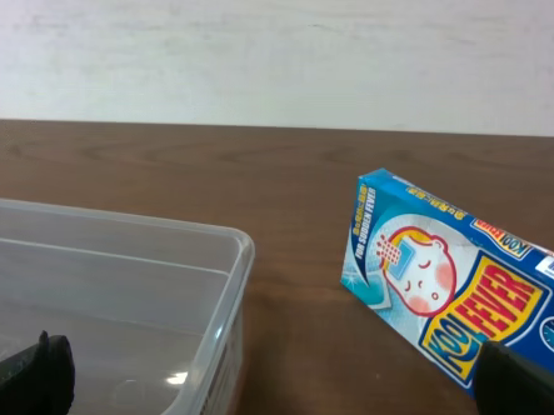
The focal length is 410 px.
Prompt: Need the left-right offset of the container seen at (3, 269) wrt the fingertips. (Unit: centimeters) Answer in JSON. Count right as positive.
Response: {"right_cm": -21.1}

Prompt: How much more must the gripper move forward for its fingers to be level with the container seen at (3, 269)? (Unit: centimeters) Answer in JSON.
Response: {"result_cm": 19.7}

